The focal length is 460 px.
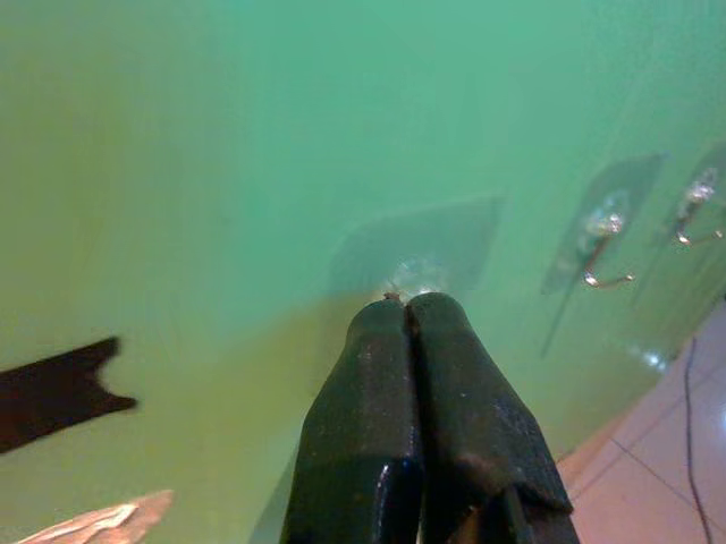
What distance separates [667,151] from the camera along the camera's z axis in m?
0.172

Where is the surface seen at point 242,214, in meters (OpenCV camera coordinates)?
(-0.022, -0.010, 0.081)

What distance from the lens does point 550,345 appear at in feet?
0.675

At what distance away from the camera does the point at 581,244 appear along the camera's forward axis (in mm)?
171

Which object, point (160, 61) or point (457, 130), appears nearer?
point (160, 61)

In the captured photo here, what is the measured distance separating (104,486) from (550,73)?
0.441ft

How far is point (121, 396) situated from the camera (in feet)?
0.284

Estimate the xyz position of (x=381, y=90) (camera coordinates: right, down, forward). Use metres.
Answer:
(0.003, -0.033, 0.083)

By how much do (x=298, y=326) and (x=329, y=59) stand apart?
0.057 m

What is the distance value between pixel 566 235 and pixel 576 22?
0.075 metres

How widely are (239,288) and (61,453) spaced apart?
0.145 feet

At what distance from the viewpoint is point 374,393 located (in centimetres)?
6.7

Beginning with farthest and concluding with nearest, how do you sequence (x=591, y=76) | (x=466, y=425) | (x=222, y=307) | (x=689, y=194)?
(x=689, y=194) > (x=591, y=76) > (x=222, y=307) > (x=466, y=425)

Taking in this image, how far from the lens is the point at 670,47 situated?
0.132 meters

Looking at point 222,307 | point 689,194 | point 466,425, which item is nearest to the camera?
point 466,425

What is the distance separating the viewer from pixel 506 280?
15.0 centimetres

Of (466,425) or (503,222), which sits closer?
(466,425)

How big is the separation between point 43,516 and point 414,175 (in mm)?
102

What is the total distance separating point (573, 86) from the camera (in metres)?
0.115

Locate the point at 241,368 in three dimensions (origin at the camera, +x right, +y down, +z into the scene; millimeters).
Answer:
(-28, 21, 102)

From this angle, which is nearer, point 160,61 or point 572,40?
point 160,61

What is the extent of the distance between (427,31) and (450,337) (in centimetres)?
5.5

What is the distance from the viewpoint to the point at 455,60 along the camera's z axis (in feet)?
0.292
